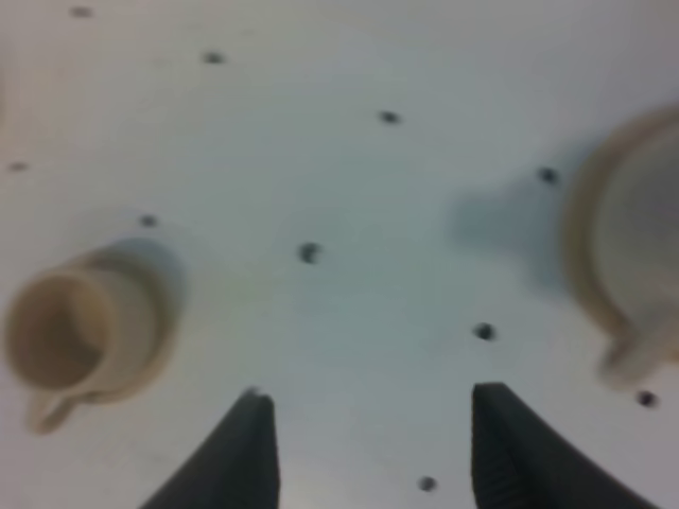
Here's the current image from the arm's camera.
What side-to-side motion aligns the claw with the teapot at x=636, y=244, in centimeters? 10.1cm right
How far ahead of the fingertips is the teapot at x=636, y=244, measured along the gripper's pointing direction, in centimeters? 10.5cm
